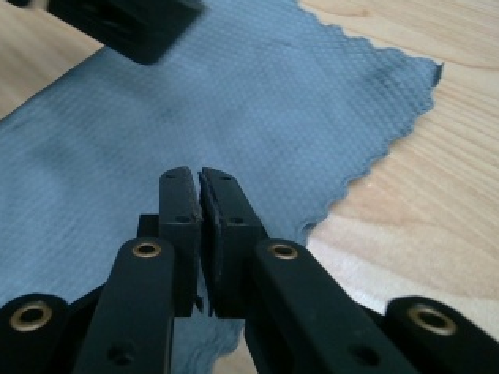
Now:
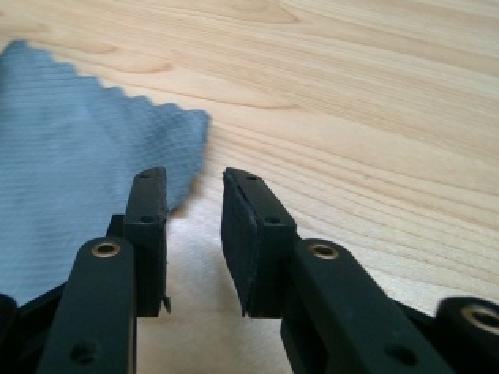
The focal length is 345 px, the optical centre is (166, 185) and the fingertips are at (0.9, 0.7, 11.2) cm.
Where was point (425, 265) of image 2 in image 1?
out of view
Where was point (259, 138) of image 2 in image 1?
[462, 91]
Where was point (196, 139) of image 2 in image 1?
[425, 83]
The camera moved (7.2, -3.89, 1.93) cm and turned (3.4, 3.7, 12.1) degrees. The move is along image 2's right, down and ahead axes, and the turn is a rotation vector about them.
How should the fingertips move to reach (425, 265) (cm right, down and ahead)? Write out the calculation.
Match in image 1: out of view, so can't triangulate
Depth: about 11.4 cm
Right of the camera: about 8.7 cm
Down from the camera: about 2.7 cm
From the fingertips = (right, down, depth) - fingertips = (8.7, 2.7, 11.4) - (0.9, 0.7, 11.2) = (7.8, 2.0, 0.2) cm
Would closing now pinch that exact spot? no
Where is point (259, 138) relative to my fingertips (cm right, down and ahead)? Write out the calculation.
Match in image 1: (462, 91)
Lens distortion: small
Without the rotation = (462, 91) rotated by (-3.4, -3.7, -12.1) degrees = (399, 63)
Disparity in x = 399 - 259 = 140 px
Pixels from centre = 399 - 166 = 233 px
Depth = (focal length * move right - pixels from centre * move ahead) / disparity = (345 * 7.2 - 233 * 1.93) / 140 = (2484 - 449.69) / 140 = 2034.31 / 140 = 14.5 cm
Right of the camera = (x - centre x) * depth / focal length = (259 - 166) * 14.5 / 345 = 3.9 cm
Down from the camera = (y - centre y) * depth / focal length = (138 - 185) * 14.5 / 345 = -2.0 cm
From the fingertips = (right, down, depth) - fingertips = (3.9, -2.0, 14.5) - (0.9, 0.7, 11.2) = (3.0, -2.7, 3.3) cm
Would closing now pinch that exact spot? no
